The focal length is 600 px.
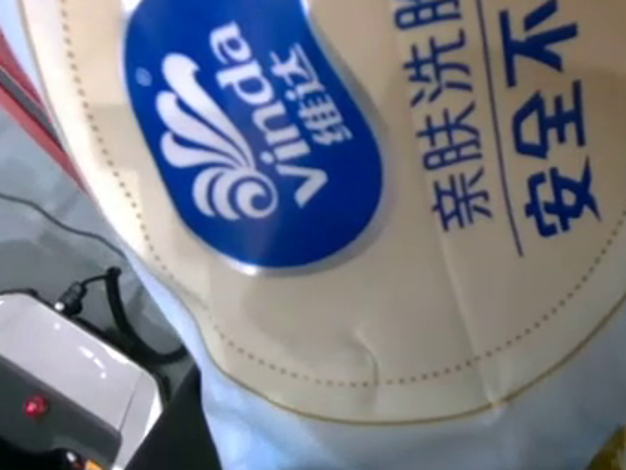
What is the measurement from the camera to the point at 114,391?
101.5 cm

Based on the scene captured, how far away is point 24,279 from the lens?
115.6 centimetres

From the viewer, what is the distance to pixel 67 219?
3.810 ft

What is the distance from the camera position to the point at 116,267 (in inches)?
45.25

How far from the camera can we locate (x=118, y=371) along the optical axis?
1026 mm

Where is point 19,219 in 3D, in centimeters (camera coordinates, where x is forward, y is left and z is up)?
(116.9, 51.2, 2.6)

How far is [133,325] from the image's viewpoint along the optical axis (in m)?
1.141

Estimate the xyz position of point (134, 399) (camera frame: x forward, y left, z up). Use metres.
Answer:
(1.011, 0.278, -0.262)

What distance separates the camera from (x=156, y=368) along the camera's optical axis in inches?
43.06

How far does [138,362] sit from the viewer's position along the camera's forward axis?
106.2 centimetres
